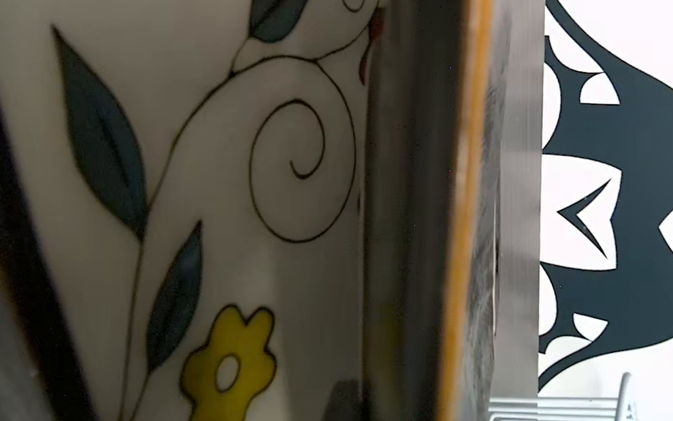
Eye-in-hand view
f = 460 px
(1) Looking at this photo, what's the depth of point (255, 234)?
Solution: Around 13.0 centimeters.
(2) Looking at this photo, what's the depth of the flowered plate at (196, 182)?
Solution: Around 11.1 centimeters.
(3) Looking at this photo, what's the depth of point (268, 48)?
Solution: Around 11.8 centimeters.
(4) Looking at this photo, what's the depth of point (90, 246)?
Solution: Around 9.2 centimeters.
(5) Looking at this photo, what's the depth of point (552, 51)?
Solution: Around 43.1 centimeters.
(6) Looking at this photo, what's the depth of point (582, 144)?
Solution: Around 44.7 centimeters.
